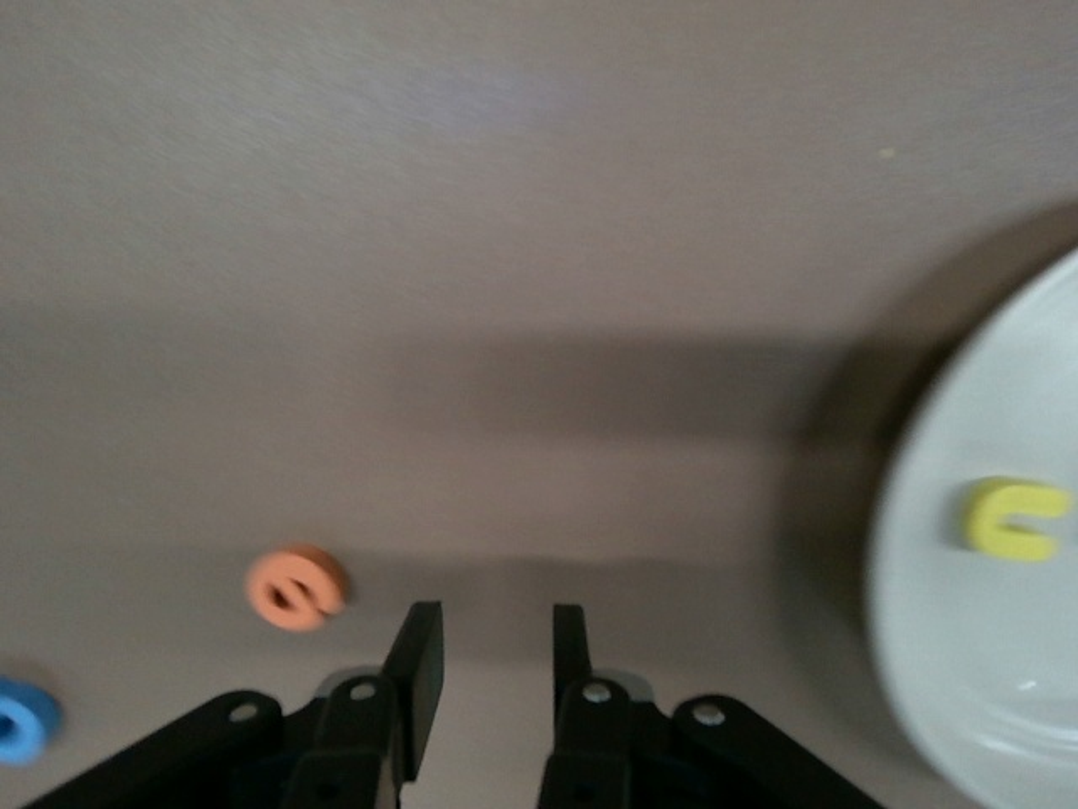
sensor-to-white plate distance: 20.5 cm.
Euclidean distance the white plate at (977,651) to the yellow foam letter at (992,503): 5.4 cm.
